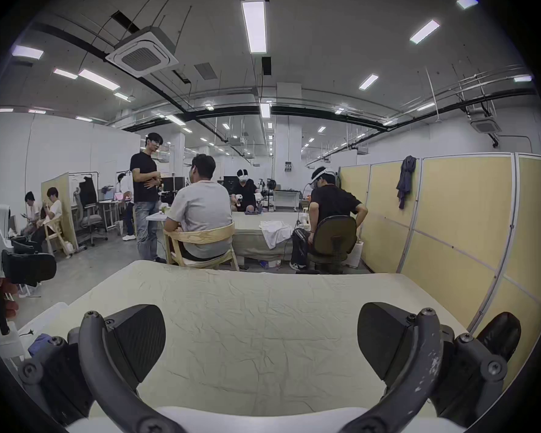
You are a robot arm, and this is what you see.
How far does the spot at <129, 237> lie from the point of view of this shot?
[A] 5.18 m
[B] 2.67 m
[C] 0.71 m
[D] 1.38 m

[B] 2.67 m

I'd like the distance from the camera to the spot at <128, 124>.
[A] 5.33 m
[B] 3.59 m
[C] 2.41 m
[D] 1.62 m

[A] 5.33 m

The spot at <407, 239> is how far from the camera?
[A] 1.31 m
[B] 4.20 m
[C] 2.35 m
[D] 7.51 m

[A] 1.31 m

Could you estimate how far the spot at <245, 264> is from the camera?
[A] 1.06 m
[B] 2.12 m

[B] 2.12 m

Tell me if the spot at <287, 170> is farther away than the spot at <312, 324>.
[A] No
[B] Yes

[B] Yes

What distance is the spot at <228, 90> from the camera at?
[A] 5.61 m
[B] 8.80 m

[A] 5.61 m

